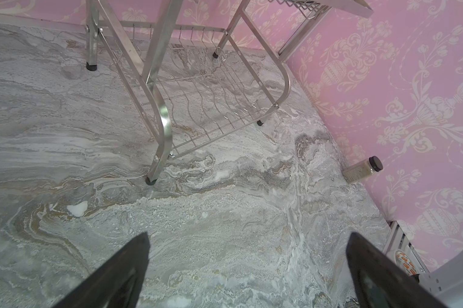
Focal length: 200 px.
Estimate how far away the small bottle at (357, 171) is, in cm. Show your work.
Physical span ≈ 11.1 cm
Endpoints: (345, 177), (380, 161)
Apparent span = √((380 - 345)² + (177 - 161)²) = 38 px
Depth = focal length · physical span / apparent span = 200 · 11.1 / 38 = 58.4 cm
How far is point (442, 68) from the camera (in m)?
0.572
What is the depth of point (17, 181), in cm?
25.1
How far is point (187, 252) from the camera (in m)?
0.314
